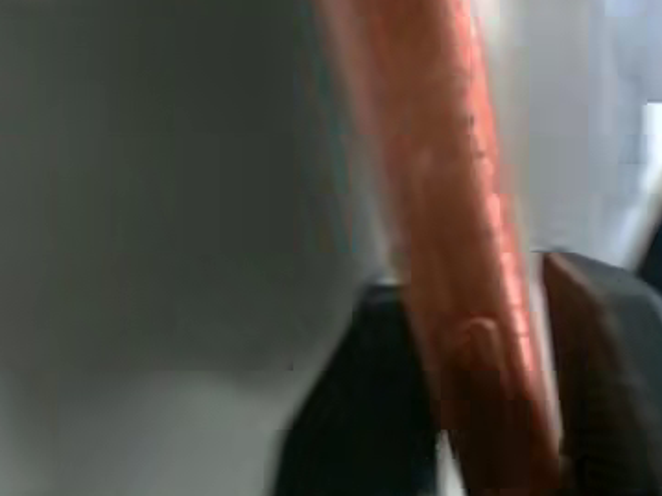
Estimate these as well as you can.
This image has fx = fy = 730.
straight-line distance the point at (437, 211) to the point at (434, 295) (millimetres):
8
the point at (482, 454)–the point at (520, 478) distance (millimetres):
4
point-to-point distance the point at (613, 334)–the point at (410, 253) (millimetres):
20
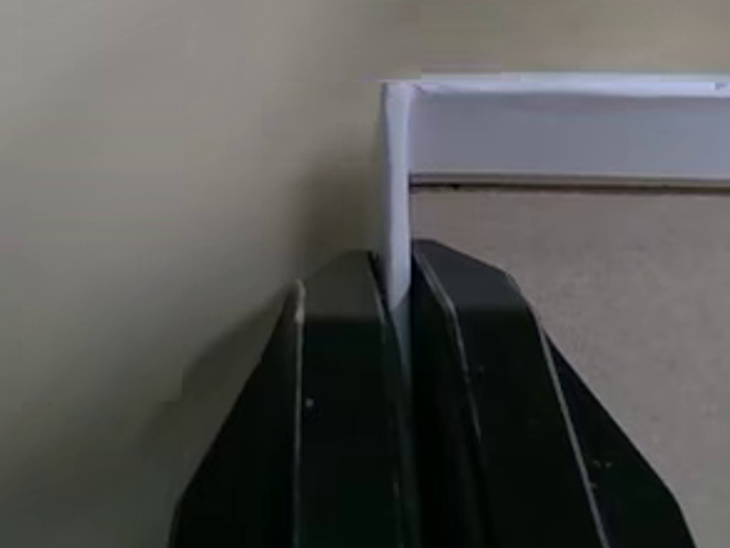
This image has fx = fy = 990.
straight-line distance the point at (663, 18) to the point at (711, 148) (millimetres):
34
the point at (407, 267)–the point at (666, 163) distance (millimetres):
41
point-to-point distance the point at (477, 11)–the point at (467, 484) (millimetres):
86
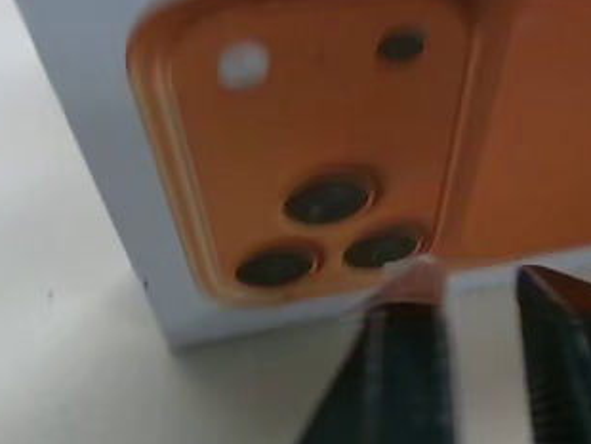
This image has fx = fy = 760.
straight-line distance the point at (498, 202) to the point at (244, 199) (millimetres):
42
the point at (262, 191)–the point at (265, 33) distance (millimetres):
29
point-to-point distance the point at (414, 151)–the point at (281, 172) (millimetres):
19
